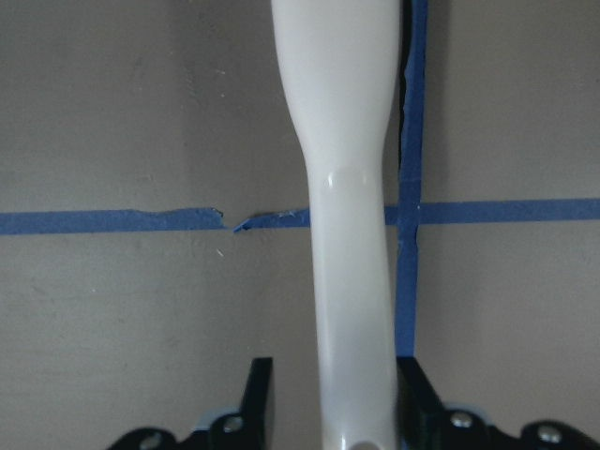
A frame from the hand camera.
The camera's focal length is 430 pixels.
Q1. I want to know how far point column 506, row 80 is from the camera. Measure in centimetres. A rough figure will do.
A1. 18

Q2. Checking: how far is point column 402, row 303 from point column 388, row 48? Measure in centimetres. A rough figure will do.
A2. 12

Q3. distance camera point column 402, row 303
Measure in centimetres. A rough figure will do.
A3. 20

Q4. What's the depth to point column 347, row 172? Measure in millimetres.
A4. 128

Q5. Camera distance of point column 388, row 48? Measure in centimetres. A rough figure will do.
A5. 13

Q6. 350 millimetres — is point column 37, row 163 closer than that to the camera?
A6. yes

